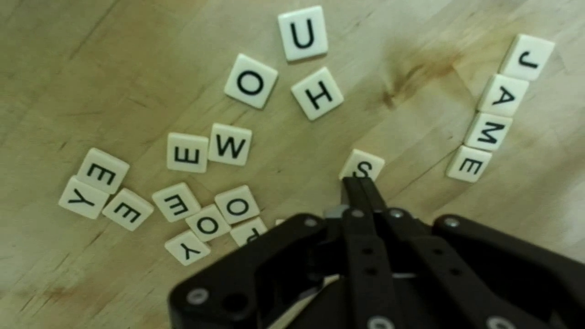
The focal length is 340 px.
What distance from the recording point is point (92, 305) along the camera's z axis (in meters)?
0.206

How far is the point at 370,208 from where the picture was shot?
0.136m

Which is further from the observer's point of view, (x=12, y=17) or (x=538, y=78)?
(x=538, y=78)

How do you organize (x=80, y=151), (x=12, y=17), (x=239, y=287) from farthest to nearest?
1. (x=80, y=151)
2. (x=12, y=17)
3. (x=239, y=287)

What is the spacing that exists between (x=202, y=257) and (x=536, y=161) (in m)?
0.194

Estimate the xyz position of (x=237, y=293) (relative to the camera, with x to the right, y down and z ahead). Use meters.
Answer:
(-0.015, 0.033, 0.088)

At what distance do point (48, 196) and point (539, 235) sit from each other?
0.932 ft

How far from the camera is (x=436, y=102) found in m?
0.164

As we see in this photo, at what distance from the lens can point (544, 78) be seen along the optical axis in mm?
164

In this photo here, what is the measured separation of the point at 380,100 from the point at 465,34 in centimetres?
4.6

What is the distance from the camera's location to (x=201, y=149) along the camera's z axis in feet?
0.523

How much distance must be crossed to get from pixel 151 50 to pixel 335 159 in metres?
0.099

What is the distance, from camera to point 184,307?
0.081 meters

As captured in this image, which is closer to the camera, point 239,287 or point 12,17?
point 239,287

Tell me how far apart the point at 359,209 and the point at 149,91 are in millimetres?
104

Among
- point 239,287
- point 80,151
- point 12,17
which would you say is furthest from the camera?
point 80,151

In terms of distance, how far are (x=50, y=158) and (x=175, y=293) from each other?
11.7 cm

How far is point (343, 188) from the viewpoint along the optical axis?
160 millimetres

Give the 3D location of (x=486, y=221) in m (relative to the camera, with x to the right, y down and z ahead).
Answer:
(0.116, 0.034, 0.204)

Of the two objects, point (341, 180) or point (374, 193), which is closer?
point (374, 193)

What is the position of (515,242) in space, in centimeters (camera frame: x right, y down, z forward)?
(7.1, 2.5, 10.9)

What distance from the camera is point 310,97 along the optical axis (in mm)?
152

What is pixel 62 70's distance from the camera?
141mm
